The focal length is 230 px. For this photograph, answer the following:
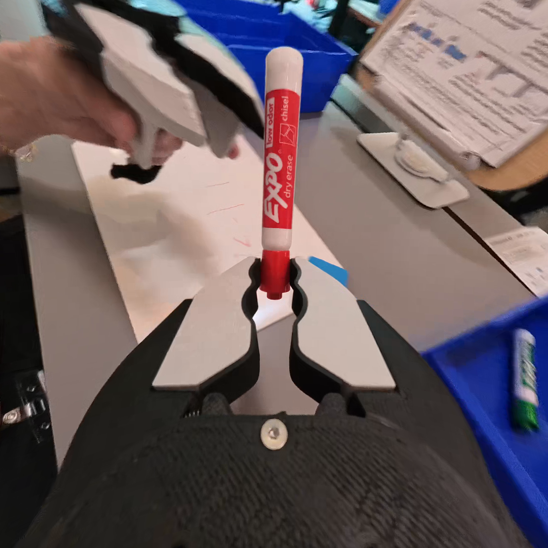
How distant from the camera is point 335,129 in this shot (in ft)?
1.602

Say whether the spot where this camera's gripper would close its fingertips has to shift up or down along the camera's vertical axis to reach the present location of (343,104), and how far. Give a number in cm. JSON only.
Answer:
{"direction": "up", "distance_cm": 41.3}

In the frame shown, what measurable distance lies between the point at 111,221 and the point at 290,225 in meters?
0.219

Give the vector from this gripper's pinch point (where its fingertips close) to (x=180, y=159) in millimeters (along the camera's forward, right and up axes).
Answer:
(174, -130, 151)

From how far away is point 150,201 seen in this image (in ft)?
0.884

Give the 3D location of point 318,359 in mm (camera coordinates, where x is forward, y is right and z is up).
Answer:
(70, 14, -26)

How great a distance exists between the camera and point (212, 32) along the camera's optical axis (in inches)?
17.54

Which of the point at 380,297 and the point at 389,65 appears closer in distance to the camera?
the point at 380,297

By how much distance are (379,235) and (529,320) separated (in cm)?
23.7

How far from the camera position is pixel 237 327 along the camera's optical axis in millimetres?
82

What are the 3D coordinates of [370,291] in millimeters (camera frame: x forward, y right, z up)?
(284, 119, -22)

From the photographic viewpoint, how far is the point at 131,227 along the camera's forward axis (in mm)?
246

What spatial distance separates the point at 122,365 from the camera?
0.068m

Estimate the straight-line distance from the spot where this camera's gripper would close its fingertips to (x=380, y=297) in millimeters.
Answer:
194

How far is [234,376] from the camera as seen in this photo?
0.225 feet

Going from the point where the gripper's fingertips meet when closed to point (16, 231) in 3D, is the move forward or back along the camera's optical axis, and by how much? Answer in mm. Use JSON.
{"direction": "forward", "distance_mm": 155}

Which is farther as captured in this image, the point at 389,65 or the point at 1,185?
the point at 389,65

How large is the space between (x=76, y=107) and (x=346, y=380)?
0.229 metres

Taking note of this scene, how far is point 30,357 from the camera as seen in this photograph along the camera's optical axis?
0.236 metres

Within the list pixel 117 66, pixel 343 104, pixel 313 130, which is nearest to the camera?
pixel 117 66

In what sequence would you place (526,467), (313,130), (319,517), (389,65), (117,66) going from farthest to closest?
(313,130) → (389,65) → (526,467) → (117,66) → (319,517)

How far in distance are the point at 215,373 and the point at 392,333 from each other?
0.060 m

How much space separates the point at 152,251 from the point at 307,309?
8.16 inches

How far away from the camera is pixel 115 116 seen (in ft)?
0.440

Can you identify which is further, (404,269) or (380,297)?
(404,269)

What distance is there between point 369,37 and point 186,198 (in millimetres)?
2218

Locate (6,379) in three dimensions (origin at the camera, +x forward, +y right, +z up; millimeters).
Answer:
(220, -256, -101)
